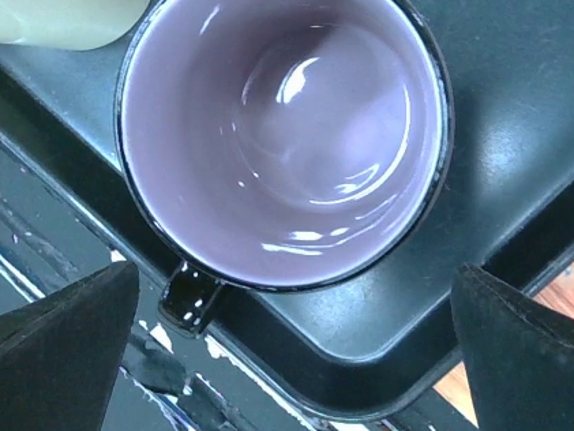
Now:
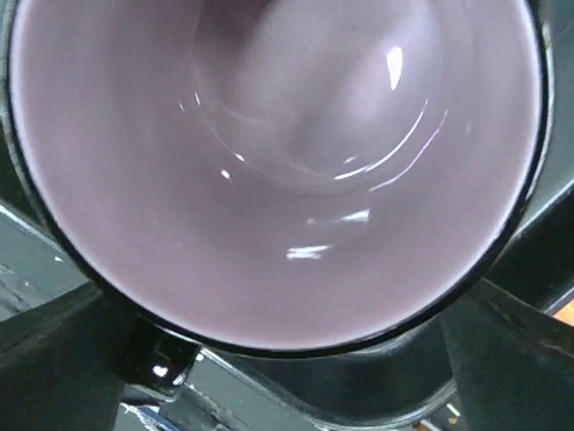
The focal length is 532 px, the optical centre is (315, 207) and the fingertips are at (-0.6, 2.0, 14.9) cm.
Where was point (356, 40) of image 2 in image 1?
[354, 100]
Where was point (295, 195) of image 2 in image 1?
[301, 212]
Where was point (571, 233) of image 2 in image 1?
[519, 259]
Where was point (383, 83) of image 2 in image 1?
[373, 133]
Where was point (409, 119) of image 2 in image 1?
[389, 161]
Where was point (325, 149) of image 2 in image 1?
[326, 178]
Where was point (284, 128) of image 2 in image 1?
[297, 162]
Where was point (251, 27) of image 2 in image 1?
[278, 87]
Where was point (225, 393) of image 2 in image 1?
[234, 390]
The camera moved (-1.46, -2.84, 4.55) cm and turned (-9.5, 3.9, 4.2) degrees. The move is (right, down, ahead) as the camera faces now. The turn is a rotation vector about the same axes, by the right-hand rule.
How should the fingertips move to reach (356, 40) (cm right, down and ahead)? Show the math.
In image 1: (354, 100)
Lens distortion: small
Without the rotation = (354, 100) rotated by (9.5, -3.9, -4.2) degrees = (307, 3)
Parallax in x = 307 - 356 = -49 px
Pixels from centre = 307 - 315 = -8 px
Depth = (focal length × move right - pixels from centre × move ahead) / parallax = (532 × (-1.46) - (-8) × 4.55) / (-49) = (-776.72 - (-36.4)) / (-49) = -740.32 / (-49) = 15.1 cm
Right of the camera = (x - centre x) × depth / focal length = (356 - 315) × 15.1 / 532 = 1.2 cm
Down from the camera = (y - centre y) × depth / focal length = (40 - 207) × 15.1 / 532 = -4.7 cm
Offset = (right, down, depth) - fingertips = (1.2, -4.7, 15.1) - (-0.6, 2.0, 14.9) = (1.8, -6.7, 0.2) cm
Between the fingers? no
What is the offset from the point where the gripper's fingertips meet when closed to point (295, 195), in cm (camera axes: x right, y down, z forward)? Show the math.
In image 1: (301, 212)
Lens distortion: small
Without the rotation = (301, 212) rotated by (9.5, -3.9, -4.2) degrees = (261, 125)
Parallax in y = 125 - 195 = -70 px
Pixels from centre = 125 - 207 = -82 px
Depth = (focal length × move down - pixels from centre × move ahead) / parallax = (532 × (-2.84) - (-82) × 4.55) / (-70) = (-1510.88 - (-373.1)) / (-70) = -1137.78 / (-70) = 16.3 cm
Right of the camera = (x - centre x) × depth / focal length = (295 - 315) × 16.3 / 532 = -0.6 cm
Down from the camera = (y - centre y) × depth / focal length = (195 - 207) × 16.3 / 532 = -0.4 cm
Offset = (right, down, depth) - fingertips = (-0.6, -0.4, 16.3) - (-0.6, 2.0, 14.9) = (0.0, -2.4, 1.4) cm
Between the fingers? no
